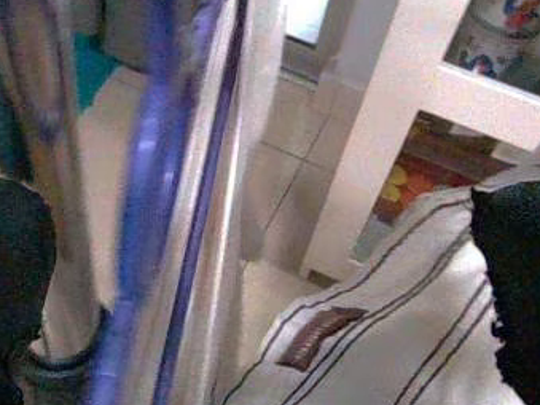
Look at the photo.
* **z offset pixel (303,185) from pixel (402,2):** 51 cm
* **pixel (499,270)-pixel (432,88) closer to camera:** Pixel (499,270)
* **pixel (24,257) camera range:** 9 cm
